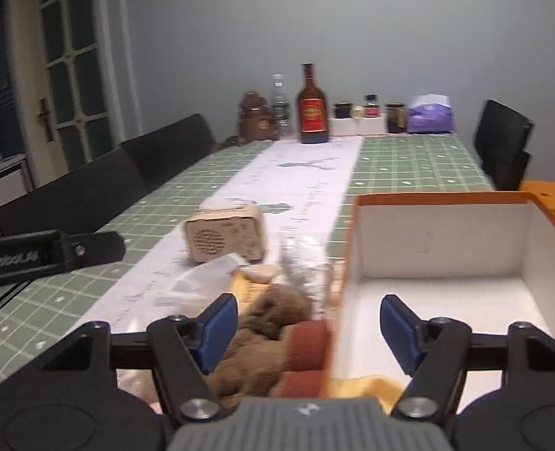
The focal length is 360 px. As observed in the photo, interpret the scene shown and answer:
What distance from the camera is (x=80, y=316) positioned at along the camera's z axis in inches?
17.90

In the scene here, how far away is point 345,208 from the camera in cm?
66.7

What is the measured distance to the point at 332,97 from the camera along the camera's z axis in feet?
4.072

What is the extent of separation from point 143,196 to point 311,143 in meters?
0.542

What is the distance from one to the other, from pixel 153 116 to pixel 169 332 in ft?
5.097

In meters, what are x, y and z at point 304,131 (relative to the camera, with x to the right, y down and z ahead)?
(0.083, -0.298, 1.147)

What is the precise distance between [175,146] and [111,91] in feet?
2.219

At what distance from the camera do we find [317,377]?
238 mm

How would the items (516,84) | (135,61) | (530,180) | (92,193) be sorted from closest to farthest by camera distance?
(92,193)
(516,84)
(530,180)
(135,61)

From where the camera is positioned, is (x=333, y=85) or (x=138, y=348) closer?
(x=138, y=348)

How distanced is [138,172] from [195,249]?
18.70 inches

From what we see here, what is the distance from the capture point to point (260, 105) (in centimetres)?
125.6

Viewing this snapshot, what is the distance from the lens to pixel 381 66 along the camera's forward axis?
3.759 ft

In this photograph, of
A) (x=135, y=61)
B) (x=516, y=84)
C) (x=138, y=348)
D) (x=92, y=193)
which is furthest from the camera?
(x=135, y=61)

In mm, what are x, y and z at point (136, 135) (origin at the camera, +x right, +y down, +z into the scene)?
(-631, -393, 1532)

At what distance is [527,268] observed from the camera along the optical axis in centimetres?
37.0

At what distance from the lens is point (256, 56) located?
124.8 cm

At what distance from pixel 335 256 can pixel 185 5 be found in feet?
4.025

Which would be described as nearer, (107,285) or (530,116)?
(107,285)

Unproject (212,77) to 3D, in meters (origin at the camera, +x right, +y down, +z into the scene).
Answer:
(-0.255, -0.562, 1.330)

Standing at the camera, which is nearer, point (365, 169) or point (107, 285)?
point (107, 285)

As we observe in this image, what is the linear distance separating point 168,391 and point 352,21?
1295 mm

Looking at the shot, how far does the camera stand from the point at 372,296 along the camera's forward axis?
423 millimetres
